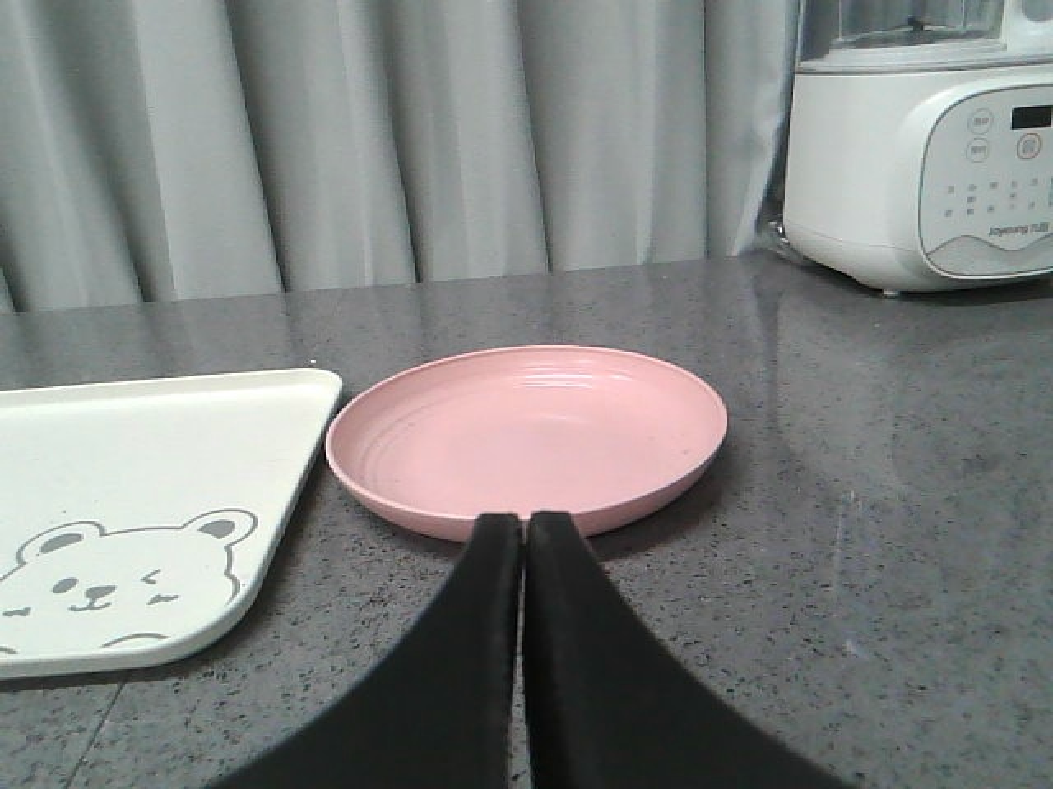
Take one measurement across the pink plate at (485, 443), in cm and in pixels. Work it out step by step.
Actual size ≈ 18.9 cm
Edges: (326, 451), (724, 432)
Apparent size = sqrt((724 - 326)^2 + (451 - 432)^2) = 398 px
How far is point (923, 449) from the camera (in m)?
0.41
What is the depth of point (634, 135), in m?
0.77
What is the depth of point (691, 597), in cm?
31.5
